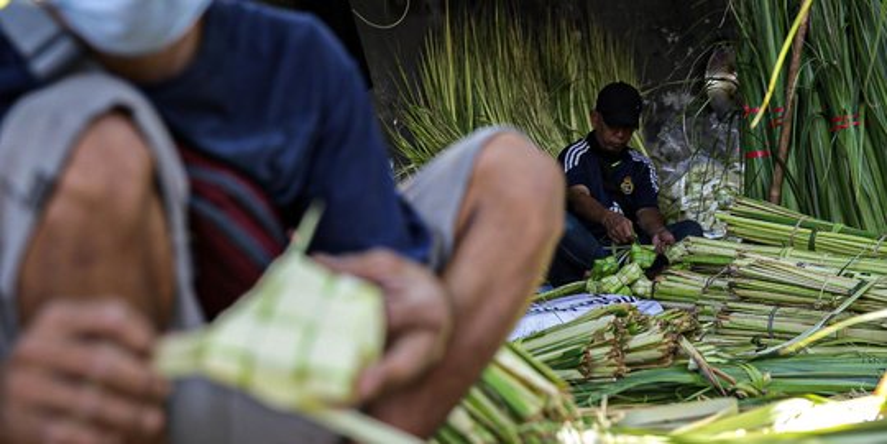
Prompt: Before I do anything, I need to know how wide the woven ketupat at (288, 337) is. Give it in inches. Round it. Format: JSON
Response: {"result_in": 4}

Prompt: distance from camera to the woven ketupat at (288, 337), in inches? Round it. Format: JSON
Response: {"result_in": 48}

